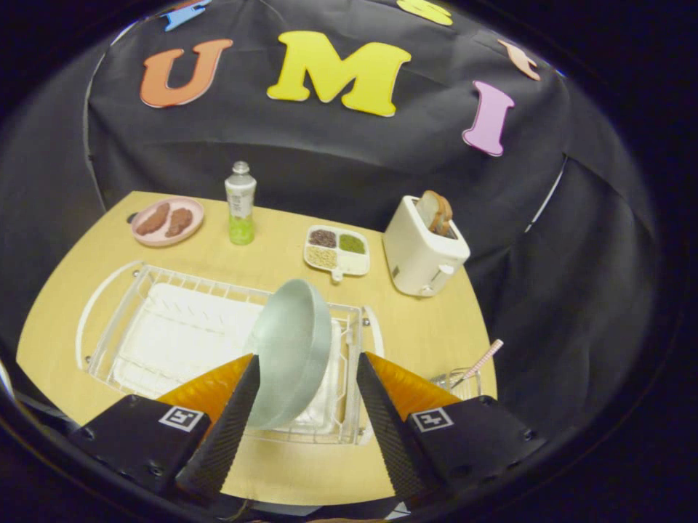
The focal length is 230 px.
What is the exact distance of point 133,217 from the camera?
1.560 feet

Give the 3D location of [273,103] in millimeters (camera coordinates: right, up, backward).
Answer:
(-181, 506, -475)

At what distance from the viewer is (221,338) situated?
0.34 metres

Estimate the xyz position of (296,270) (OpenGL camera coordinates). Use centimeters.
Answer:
(-12.0, -2.4, -52.8)

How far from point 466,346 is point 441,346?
0.08 metres

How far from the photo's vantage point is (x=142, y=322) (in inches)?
11.23

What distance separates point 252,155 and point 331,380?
2.259ft

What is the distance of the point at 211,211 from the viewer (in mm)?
609

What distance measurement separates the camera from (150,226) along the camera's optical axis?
45.3 centimetres

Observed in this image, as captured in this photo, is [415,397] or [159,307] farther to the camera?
[159,307]

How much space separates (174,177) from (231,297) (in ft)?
1.89

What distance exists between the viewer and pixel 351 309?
39.2 centimetres

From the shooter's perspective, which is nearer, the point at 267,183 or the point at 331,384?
the point at 331,384

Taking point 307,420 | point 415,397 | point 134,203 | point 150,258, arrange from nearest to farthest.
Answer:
point 415,397, point 307,420, point 150,258, point 134,203

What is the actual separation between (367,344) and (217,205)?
24.99 inches

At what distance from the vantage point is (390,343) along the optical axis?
1.482 ft

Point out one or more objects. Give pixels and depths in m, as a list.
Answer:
- bottle [241, 203]: 0.445 m

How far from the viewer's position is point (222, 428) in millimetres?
56
